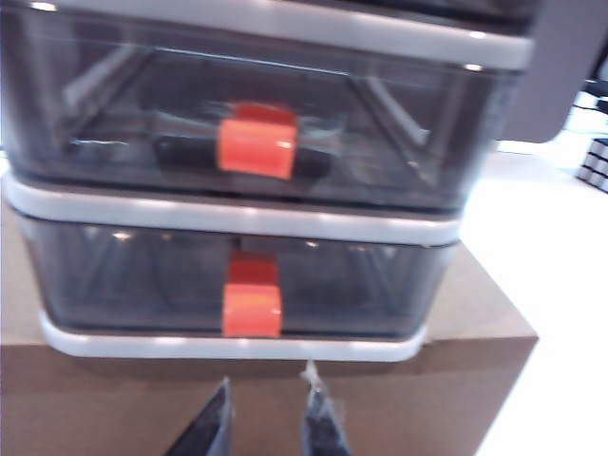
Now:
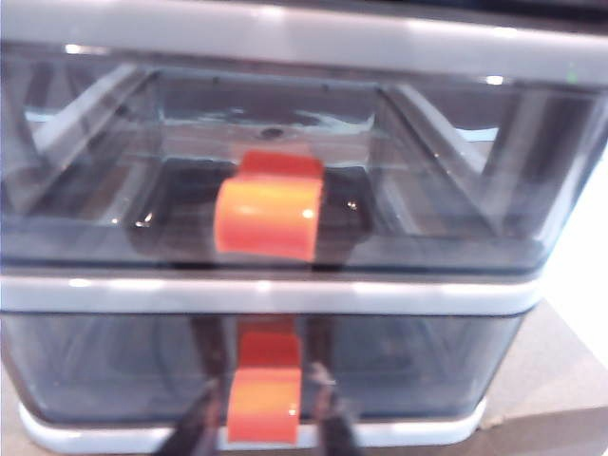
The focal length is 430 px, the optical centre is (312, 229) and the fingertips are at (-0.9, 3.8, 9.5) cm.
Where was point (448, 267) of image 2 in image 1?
[389, 204]
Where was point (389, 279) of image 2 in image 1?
[344, 211]
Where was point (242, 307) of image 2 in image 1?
[234, 227]
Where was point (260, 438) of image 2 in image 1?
[250, 332]
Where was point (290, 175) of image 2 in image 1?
[272, 120]
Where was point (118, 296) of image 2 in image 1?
[136, 211]
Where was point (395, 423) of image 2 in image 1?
[352, 341]
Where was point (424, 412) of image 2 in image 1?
[375, 333]
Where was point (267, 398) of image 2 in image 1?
[254, 301]
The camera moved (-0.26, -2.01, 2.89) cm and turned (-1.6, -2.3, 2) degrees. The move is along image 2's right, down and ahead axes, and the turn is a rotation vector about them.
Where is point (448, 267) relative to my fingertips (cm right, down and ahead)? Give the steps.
Same point in image 1: (389, 204)
Lens distortion: small
Corrected for the turn = (389, 204) rotated by (1.6, 2.3, -2) degrees = (406, 189)
Parallax in y = 189 - 267 = -78 px
Pixels from centre = 189 - 229 = -40 px
Depth = (focal length · move down - pixels from centre · move ahead) / parallax = (430 · (-2.01) - (-40) · 2.89) / (-78) = (-864.3 - (-115.6)) / (-78) = -748.7 / (-78) = 9.6 cm
Right of the camera = (x - centre x) · depth / focal length = (448 - 312) · 9.6 / 430 = 3.0 cm
Down from the camera = (y - centre y) · depth / focal length = (267 - 229) · 9.6 / 430 = 0.8 cm
Offset = (right, down, depth) - fingertips = (3.0, 0.8, 9.6) - (-0.9, 3.8, 9.5) = (3.9, -3.0, 0.1) cm
Between the fingers? no
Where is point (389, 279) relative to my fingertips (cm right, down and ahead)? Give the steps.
Same point in image 1: (344, 211)
Lens distortion: small
Corrected for the turn = (344, 211) rotated by (1.6, 2.3, -2) degrees = (361, 197)
Parallax in y = 197 - 279 = -82 px
Pixels from centre = 197 - 229 = -32 px
Depth = (focal length · move down - pixels from centre · move ahead) / parallax = (430 · (-2.01) - (-32) · 2.89) / (-82) = (-864.3 - (-92.48)) / (-82) = -771.82 / (-82) = 9.4 cm
Right of the camera = (x - centre x) · depth / focal length = (389 - 312) · 9.4 / 430 = 1.7 cm
Down from the camera = (y - centre y) · depth / focal length = (279 - 229) · 9.4 / 430 = 1.1 cm
Offset = (right, down, depth) - fingertips = (1.7, 1.1, 9.4) - (-0.9, 3.8, 9.5) = (2.6, -2.7, -0.1) cm
Between the fingers? no
